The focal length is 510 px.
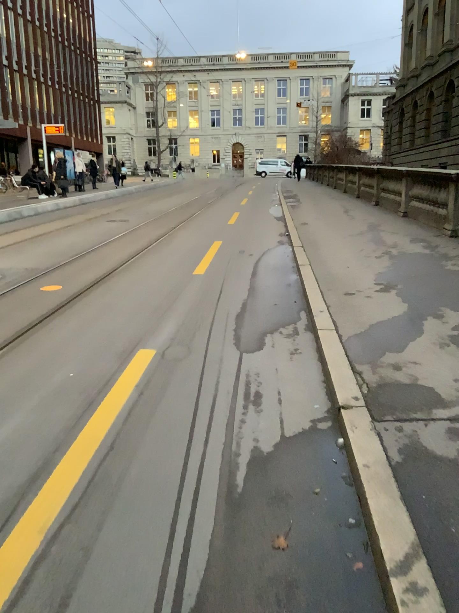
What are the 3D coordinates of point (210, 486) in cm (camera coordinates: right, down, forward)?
(-9, 88, 242)

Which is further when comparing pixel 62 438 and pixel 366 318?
pixel 366 318

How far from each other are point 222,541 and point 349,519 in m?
0.54

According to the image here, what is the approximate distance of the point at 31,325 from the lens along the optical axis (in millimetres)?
4941

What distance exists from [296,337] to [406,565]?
105 inches

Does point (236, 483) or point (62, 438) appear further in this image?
point (62, 438)

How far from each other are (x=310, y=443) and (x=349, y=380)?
72 cm

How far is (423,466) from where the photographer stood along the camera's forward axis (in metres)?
2.35

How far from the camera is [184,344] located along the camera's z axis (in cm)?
431

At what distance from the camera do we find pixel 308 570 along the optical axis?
6.22 feet

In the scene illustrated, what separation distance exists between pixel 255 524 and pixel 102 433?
114 centimetres

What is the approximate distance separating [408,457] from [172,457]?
46.5 inches

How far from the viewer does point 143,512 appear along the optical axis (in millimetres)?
2240

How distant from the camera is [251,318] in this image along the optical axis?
4.94 metres

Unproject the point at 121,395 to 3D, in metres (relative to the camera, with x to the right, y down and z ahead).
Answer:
(-0.71, 0.63, 3.38)

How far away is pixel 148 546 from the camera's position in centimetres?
204

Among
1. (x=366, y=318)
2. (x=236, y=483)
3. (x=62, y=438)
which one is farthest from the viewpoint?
(x=366, y=318)

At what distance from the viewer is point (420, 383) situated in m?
3.22

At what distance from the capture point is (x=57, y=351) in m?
4.20

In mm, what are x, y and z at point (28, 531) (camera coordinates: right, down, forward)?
(-839, 971, 2135)

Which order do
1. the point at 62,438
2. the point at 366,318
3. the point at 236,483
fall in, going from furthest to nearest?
the point at 366,318, the point at 62,438, the point at 236,483

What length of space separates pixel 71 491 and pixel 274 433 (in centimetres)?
112
